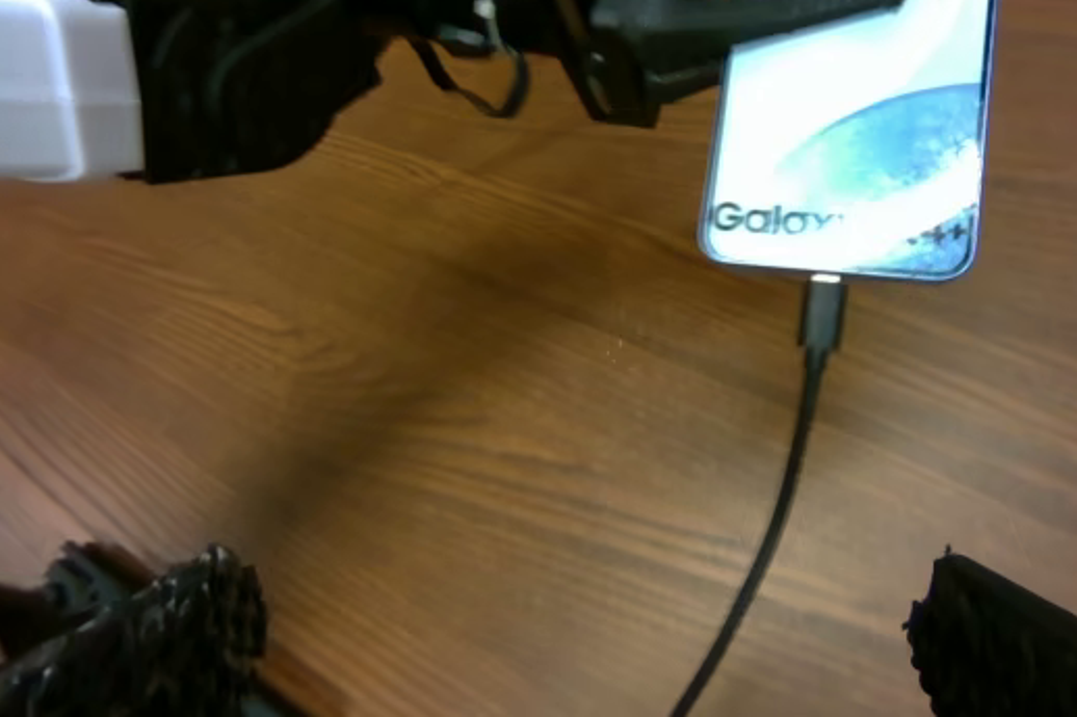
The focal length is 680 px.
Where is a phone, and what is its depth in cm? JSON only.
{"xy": [849, 138], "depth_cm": 18.8}
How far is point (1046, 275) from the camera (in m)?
0.380
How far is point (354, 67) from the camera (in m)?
0.206
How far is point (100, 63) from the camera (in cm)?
15.6
